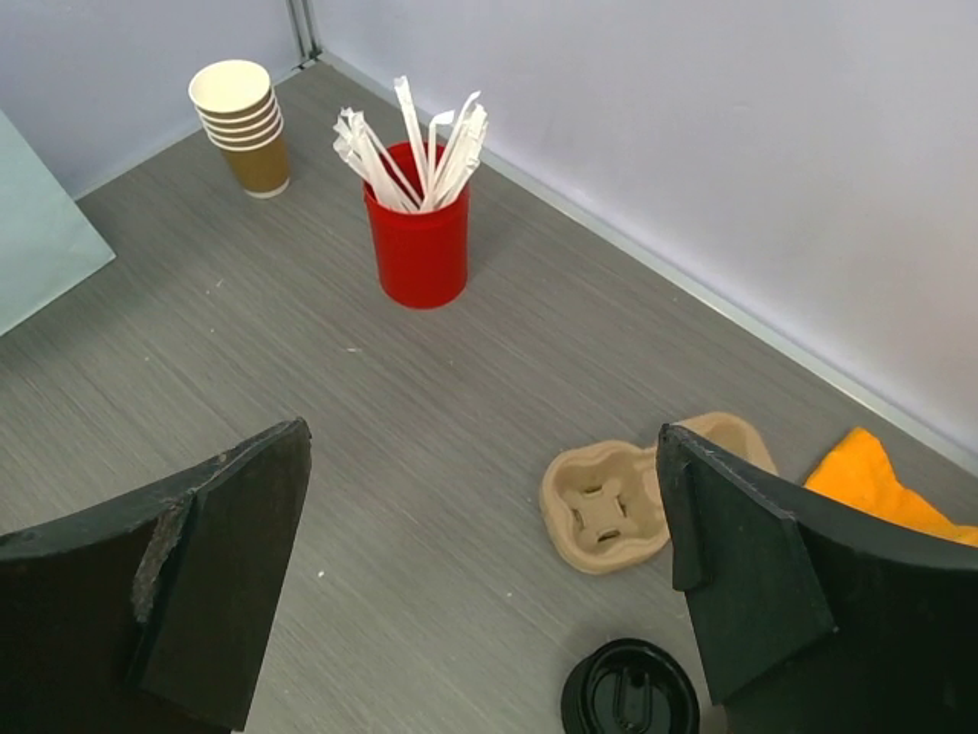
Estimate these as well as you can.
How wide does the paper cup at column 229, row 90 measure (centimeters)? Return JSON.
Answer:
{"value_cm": 9.3}
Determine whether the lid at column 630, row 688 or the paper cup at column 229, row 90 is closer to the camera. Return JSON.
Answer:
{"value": "lid"}
